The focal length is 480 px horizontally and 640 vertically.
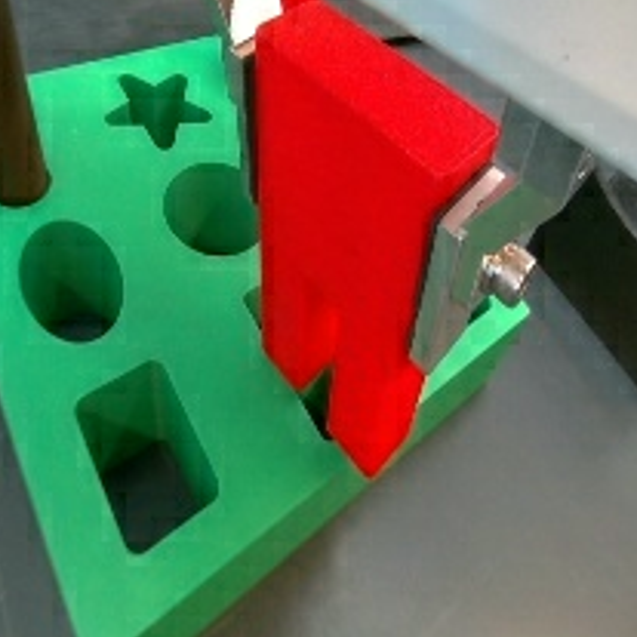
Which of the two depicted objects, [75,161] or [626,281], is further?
[626,281]

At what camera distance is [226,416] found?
0.19 m

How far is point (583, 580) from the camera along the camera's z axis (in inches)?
9.43

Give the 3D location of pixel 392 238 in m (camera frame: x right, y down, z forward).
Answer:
(0.018, -0.014, 0.117)

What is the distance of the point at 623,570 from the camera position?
24.7 cm

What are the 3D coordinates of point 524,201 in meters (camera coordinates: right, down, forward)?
(0.040, -0.017, 0.095)

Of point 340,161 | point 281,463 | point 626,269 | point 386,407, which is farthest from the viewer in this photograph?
point 626,269

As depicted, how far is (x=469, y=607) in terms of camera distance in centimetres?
22.1

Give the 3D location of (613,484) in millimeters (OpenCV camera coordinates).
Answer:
(170, 72, 274)

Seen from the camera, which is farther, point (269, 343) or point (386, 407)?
point (269, 343)

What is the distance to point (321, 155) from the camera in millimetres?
125

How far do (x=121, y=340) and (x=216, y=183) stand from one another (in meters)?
0.10

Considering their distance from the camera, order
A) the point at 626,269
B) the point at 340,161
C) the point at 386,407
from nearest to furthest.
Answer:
the point at 340,161
the point at 386,407
the point at 626,269

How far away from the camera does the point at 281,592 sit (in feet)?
0.68

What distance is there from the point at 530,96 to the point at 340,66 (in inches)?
2.30

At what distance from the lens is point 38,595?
0.19 metres

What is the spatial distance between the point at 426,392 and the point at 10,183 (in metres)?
0.20

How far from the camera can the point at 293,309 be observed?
0.540 feet

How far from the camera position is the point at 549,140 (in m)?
0.09

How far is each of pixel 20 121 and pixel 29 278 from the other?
0.164 ft

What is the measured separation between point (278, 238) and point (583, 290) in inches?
10.49

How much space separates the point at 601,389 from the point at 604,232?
0.08 metres

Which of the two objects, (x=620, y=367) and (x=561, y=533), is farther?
(x=620, y=367)
